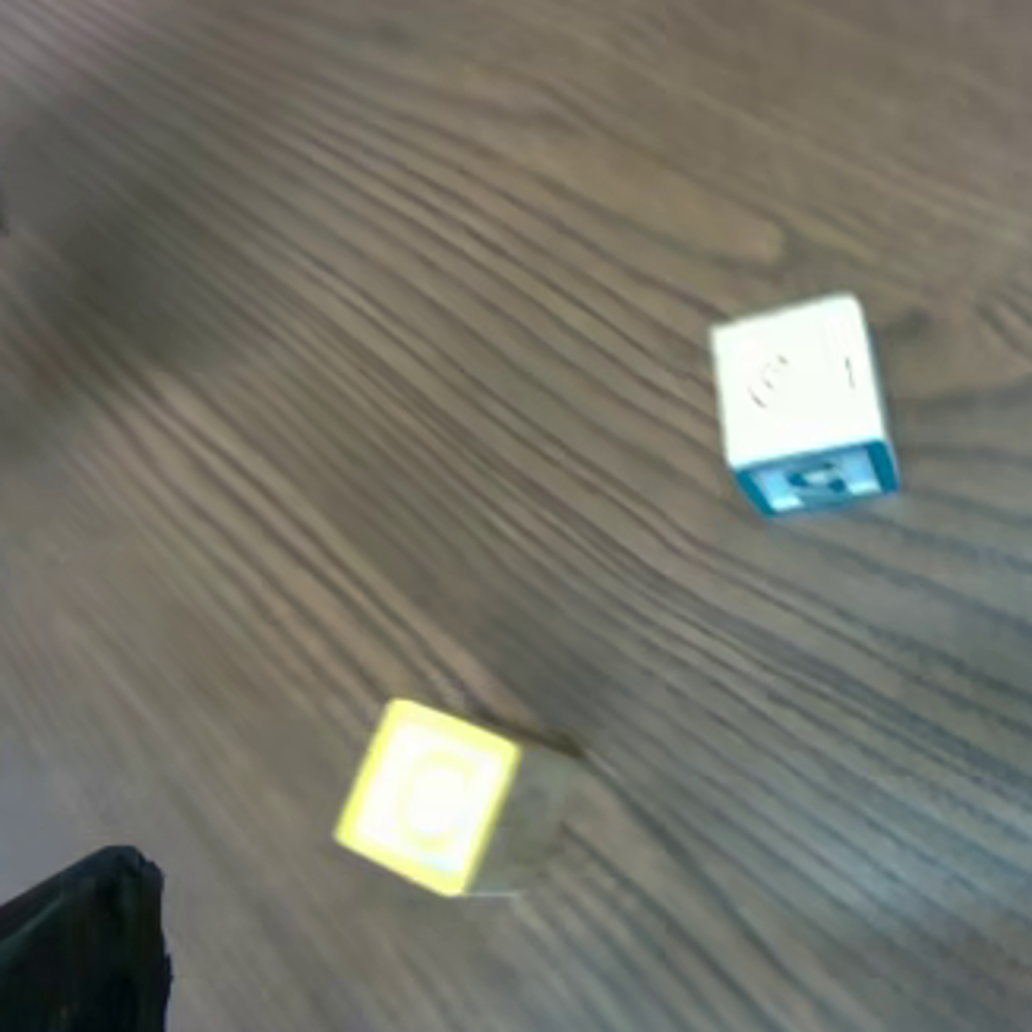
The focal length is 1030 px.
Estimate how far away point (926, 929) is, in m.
0.19
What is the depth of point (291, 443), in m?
0.27
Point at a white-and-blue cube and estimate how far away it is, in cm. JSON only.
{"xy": [800, 405], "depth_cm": 19.4}
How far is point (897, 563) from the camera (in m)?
0.21
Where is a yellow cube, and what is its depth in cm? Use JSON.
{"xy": [430, 796], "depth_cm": 19.4}
